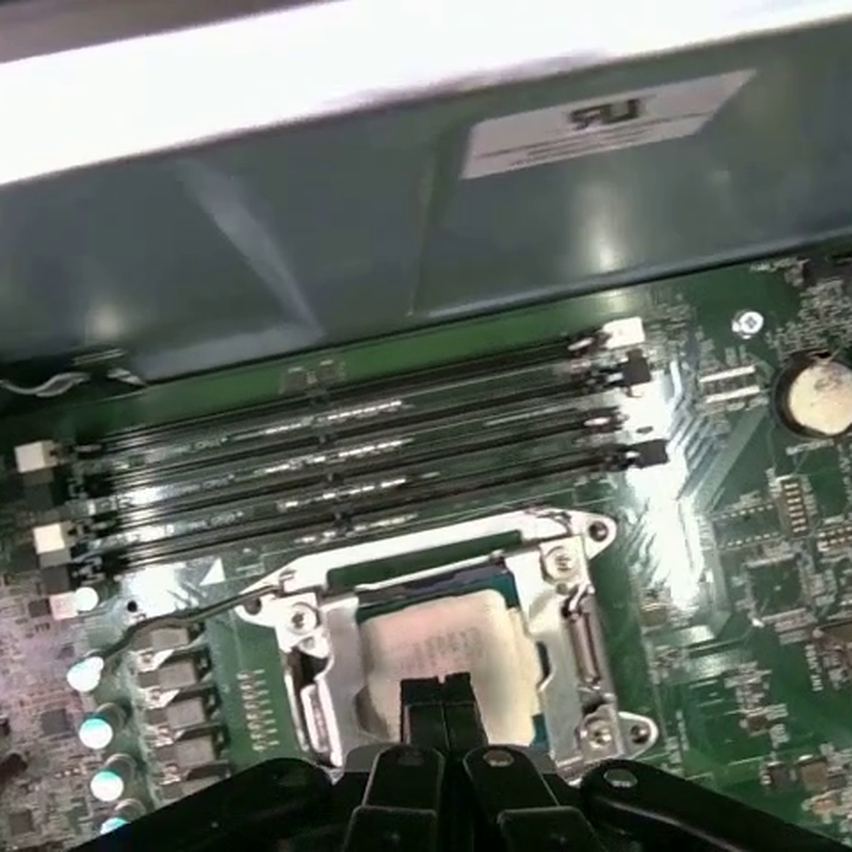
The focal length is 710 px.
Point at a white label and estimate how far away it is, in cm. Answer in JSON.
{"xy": [627, 119], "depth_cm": 7.9}
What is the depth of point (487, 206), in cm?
10.2
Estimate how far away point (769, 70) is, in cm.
7.3
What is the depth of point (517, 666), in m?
0.18
